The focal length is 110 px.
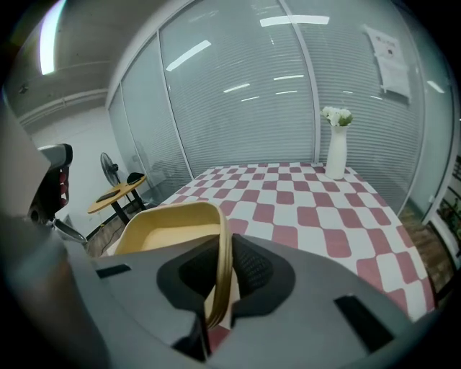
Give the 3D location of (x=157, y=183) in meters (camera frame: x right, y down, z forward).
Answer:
(-1.170, 0.021, 1.521)

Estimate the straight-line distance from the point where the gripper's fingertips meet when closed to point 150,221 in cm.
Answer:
12.7

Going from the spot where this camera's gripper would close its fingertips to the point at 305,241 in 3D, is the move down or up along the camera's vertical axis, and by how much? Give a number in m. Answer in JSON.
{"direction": "down", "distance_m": 0.092}

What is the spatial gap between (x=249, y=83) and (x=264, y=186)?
0.63 meters

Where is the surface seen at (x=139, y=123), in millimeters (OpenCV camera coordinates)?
(-1198, -763, 1056)

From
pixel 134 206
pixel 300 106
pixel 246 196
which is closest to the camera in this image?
pixel 246 196

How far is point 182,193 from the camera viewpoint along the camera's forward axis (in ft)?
1.89

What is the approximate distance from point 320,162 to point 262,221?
59.8 cm

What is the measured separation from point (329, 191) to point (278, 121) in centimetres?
48.7

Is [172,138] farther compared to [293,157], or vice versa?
[172,138]

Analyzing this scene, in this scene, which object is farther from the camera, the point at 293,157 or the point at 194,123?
the point at 194,123

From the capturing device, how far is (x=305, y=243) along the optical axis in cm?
20.9

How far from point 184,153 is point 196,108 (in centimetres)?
43.6

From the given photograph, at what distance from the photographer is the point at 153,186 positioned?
1626 millimetres

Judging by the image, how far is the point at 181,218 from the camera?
13.6 cm

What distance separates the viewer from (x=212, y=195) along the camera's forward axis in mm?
502

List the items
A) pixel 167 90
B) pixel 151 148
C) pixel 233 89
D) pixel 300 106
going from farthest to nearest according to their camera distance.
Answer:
pixel 151 148
pixel 167 90
pixel 233 89
pixel 300 106

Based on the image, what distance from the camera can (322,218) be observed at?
25.1 centimetres

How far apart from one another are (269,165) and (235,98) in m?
0.50

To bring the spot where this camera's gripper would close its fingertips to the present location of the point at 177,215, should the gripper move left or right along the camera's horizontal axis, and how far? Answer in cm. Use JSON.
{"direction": "left", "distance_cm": 6.7}

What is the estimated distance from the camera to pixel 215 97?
64.6 centimetres

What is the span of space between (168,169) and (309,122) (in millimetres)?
1437

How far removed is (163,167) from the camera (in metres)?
1.25

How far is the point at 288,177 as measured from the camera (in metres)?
0.51

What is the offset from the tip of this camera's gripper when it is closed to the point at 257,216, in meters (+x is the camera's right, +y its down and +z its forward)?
(0.090, 0.054, 0.224)

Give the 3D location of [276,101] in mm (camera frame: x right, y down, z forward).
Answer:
(267, -477, 532)

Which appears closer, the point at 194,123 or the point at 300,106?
the point at 300,106
